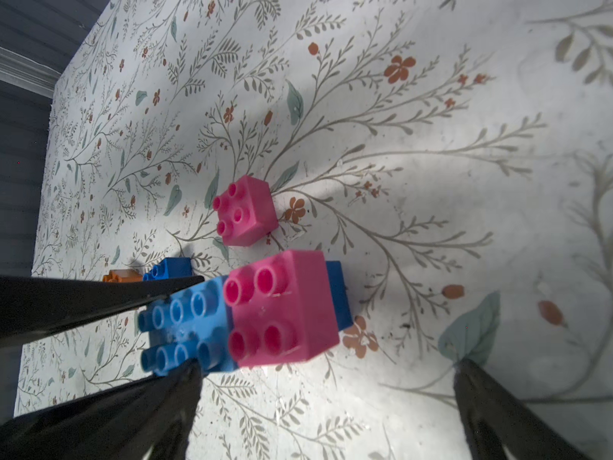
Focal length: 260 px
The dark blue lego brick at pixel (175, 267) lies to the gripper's left.
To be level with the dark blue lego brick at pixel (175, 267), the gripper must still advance 10.4 cm.
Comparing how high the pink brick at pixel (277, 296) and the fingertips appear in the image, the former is higher.
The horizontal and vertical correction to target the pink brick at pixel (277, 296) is 1.8 cm to the left and 3.1 cm up.
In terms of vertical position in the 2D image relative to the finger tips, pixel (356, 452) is further down.
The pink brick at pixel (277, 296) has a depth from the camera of 8.4 cm.
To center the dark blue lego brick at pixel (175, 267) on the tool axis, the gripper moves 12.5 cm to the left and 3.0 cm down.
